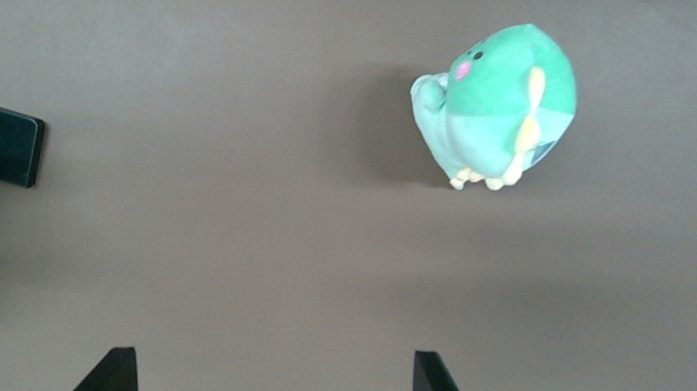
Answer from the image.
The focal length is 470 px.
The breadth of the green plush dinosaur is about 4.3 in.
